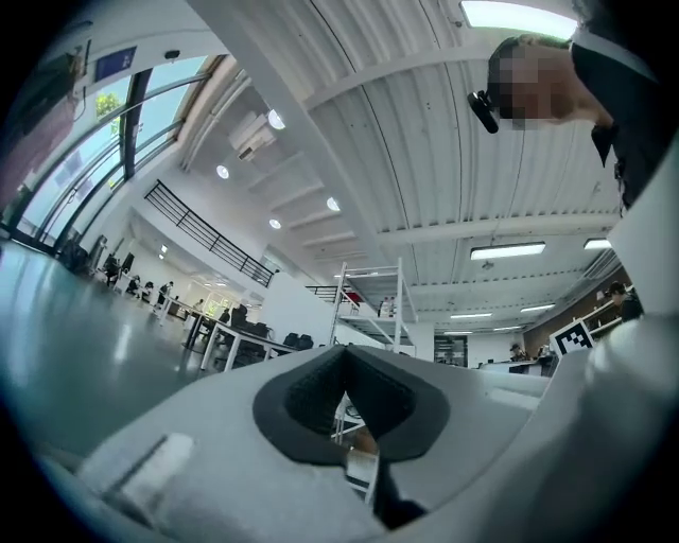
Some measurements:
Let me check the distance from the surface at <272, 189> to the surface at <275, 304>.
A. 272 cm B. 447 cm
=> B.
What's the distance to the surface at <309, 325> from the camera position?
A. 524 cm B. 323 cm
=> A.
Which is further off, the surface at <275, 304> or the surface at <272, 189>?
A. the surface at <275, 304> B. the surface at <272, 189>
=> A.
